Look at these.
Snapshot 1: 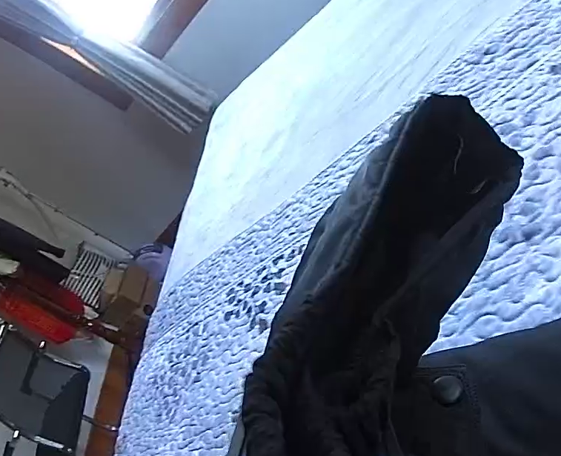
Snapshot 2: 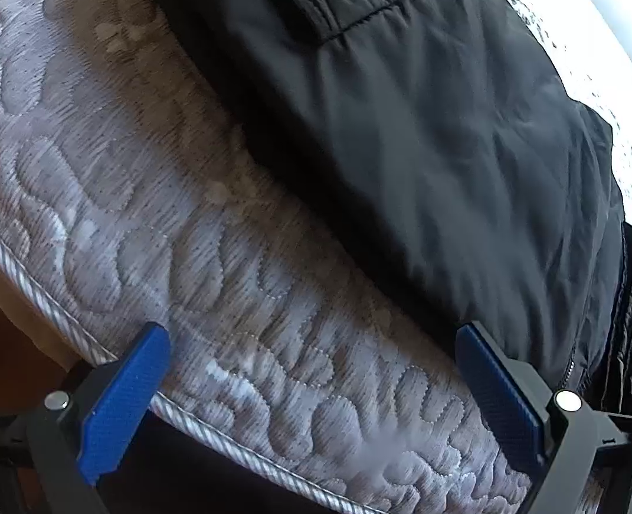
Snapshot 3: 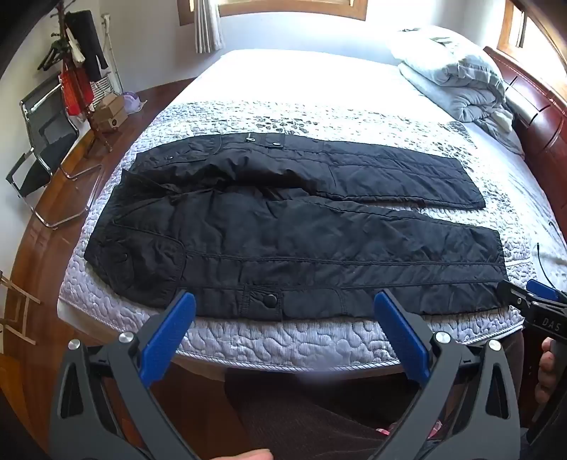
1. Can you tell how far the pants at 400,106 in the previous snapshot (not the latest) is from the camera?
0.133 m
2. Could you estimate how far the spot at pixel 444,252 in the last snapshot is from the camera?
0.337 m
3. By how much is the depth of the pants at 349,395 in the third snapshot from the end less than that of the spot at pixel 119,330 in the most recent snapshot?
0.167 m
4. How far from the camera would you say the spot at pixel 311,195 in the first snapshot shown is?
0.753 m
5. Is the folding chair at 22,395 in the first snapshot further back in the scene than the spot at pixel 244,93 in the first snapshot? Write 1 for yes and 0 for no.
1
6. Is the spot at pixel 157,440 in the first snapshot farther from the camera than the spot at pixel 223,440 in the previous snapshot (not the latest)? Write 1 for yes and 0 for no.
1
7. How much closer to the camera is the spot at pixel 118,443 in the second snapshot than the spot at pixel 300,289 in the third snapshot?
0.231 m
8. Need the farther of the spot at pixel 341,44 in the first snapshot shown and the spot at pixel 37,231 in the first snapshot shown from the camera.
the spot at pixel 37,231 in the first snapshot shown
